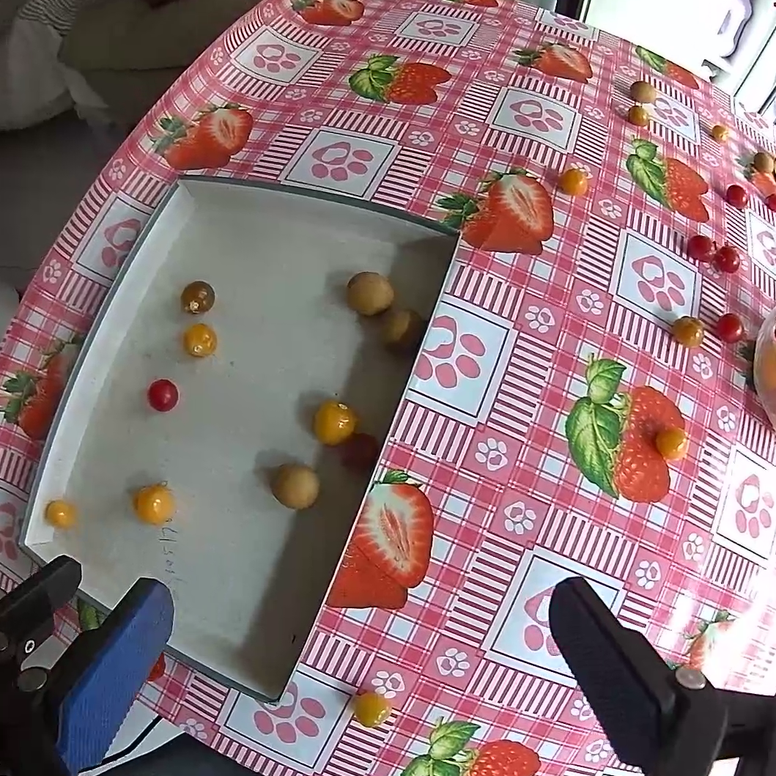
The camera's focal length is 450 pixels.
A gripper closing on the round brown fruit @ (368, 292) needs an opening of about 2.8 cm.
